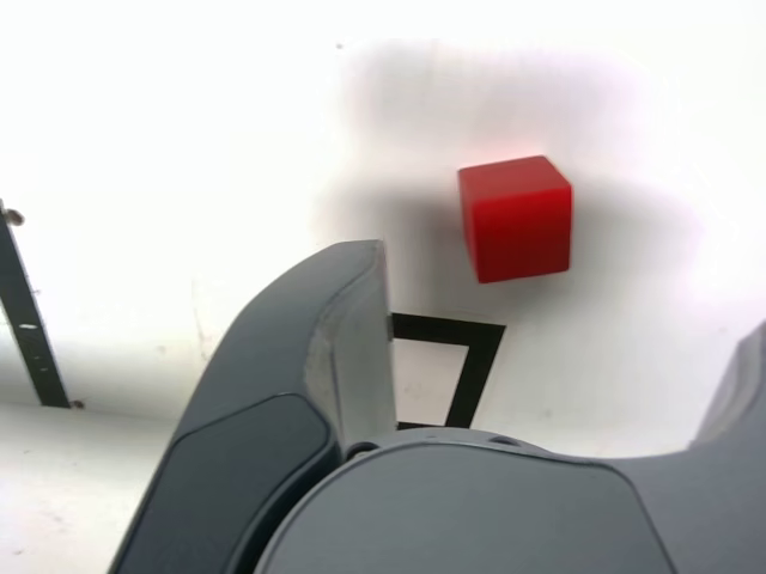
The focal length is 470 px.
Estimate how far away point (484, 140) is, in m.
0.211
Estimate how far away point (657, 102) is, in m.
0.202
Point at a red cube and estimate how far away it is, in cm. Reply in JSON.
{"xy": [517, 200], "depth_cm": 18.7}
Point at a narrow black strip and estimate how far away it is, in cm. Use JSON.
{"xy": [25, 322], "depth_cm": 27.1}
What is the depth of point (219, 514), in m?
0.060
